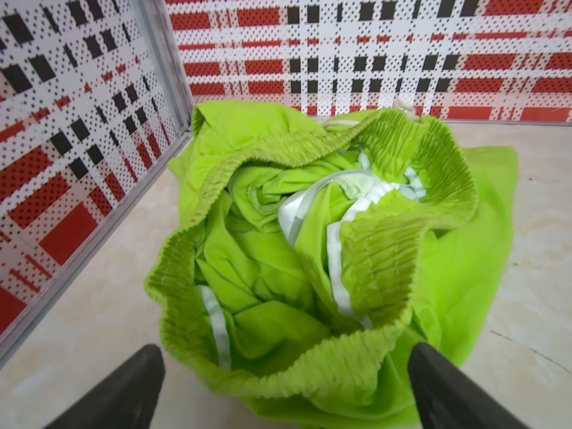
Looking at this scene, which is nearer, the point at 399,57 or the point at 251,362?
the point at 251,362

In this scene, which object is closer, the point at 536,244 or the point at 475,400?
the point at 475,400

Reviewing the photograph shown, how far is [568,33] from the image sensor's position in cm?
36.3

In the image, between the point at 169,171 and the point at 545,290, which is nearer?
the point at 545,290

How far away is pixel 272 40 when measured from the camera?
1.398ft

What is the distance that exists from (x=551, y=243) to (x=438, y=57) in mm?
308

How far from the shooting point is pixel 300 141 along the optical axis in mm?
222

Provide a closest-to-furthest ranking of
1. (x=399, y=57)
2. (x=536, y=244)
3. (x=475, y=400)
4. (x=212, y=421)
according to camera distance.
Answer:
(x=475, y=400), (x=212, y=421), (x=536, y=244), (x=399, y=57)

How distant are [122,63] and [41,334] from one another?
350mm

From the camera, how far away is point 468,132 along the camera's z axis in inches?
15.11

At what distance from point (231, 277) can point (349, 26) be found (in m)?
0.40

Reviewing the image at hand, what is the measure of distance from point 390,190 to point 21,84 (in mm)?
376

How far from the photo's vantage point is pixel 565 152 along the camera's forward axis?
0.34m

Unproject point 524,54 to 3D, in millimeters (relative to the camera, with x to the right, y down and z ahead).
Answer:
(361, -227, 388)

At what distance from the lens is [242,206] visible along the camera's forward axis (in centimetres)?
21.4

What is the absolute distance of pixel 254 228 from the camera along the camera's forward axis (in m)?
0.23

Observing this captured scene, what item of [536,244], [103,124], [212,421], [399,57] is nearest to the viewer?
[212,421]

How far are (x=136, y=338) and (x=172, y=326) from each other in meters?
0.09

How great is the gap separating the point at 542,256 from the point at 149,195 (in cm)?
42.7

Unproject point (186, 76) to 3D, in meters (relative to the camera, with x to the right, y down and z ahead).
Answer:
(-0.188, -0.244, 0.482)

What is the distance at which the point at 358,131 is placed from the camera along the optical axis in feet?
0.70

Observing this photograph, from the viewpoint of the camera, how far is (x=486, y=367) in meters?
0.18

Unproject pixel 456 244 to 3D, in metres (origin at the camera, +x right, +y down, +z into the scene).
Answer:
(0.141, 0.023, 0.214)
